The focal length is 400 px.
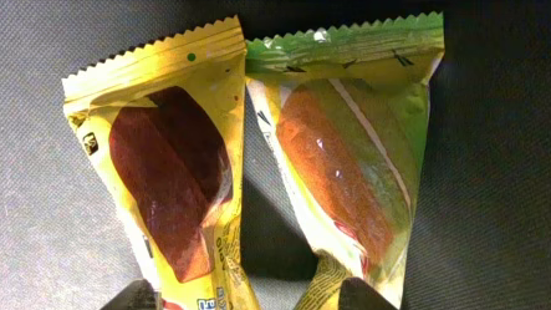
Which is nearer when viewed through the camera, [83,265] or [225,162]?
[225,162]

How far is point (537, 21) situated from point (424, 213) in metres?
0.06

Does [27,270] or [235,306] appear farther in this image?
[27,270]

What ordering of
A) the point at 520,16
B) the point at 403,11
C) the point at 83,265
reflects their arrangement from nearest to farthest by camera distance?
the point at 520,16 < the point at 403,11 < the point at 83,265

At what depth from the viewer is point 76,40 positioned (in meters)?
0.11

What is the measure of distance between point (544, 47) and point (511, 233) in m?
0.04

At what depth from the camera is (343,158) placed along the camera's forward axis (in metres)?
0.10

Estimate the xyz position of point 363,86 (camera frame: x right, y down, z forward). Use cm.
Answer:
(2.3, -1.8, 10.7)

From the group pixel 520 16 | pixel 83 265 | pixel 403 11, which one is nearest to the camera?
pixel 520 16

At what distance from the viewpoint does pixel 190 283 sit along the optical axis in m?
0.10

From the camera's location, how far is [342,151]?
0.10 m

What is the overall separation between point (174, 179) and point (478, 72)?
7.9cm

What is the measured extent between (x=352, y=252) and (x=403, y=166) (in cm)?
2.6

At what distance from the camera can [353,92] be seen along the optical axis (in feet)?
0.35

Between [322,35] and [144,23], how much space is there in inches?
1.99

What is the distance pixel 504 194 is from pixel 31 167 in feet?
0.43

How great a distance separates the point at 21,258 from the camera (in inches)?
5.02

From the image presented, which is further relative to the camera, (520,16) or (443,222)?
(443,222)

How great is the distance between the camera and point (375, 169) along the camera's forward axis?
106 mm

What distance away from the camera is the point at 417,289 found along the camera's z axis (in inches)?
5.07

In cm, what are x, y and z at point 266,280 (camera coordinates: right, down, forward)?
(-0.3, 4.6, 14.6)

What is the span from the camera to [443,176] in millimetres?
116

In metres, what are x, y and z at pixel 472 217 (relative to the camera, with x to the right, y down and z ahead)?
(0.049, 0.016, 0.105)
